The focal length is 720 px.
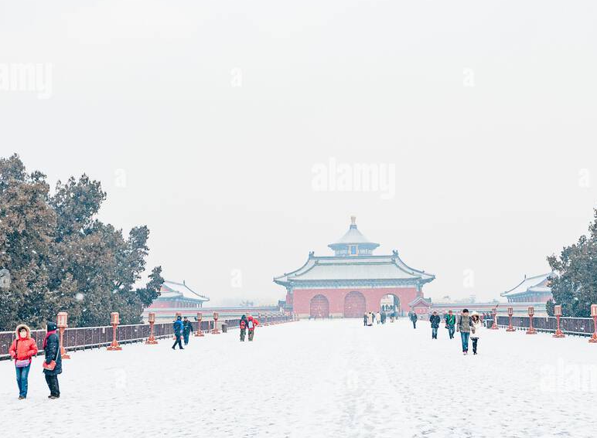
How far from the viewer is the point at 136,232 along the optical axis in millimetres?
53744

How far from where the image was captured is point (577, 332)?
130ft

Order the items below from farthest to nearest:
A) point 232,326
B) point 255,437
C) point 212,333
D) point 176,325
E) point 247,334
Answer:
1. point 232,326
2. point 212,333
3. point 247,334
4. point 176,325
5. point 255,437

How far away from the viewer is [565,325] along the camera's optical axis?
42.3 m

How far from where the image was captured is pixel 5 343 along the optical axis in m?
25.2

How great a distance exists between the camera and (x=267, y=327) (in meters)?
69.9

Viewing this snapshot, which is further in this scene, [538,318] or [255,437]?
[538,318]

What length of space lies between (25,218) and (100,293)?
1167cm

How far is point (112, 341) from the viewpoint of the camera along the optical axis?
110 ft

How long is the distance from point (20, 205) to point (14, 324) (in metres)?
5.57

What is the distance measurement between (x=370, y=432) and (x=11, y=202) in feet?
94.9

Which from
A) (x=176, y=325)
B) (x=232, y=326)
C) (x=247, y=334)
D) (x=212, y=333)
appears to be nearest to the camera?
(x=176, y=325)

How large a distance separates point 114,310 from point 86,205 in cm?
724

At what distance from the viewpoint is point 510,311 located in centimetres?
5710

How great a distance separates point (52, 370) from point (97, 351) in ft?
58.4

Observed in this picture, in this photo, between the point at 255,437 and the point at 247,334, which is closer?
the point at 255,437

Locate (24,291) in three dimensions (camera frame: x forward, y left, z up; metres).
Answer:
(34.16, 12.46, -3.32)

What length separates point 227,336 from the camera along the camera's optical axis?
50.5 meters

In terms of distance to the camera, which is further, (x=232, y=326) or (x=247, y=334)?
(x=232, y=326)

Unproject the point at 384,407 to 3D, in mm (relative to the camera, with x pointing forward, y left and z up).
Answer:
(11919, -1431, -3119)

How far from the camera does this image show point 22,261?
116 ft

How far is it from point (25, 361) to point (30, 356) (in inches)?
5.1

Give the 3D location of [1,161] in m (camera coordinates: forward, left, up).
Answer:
(43.35, 17.08, 3.32)
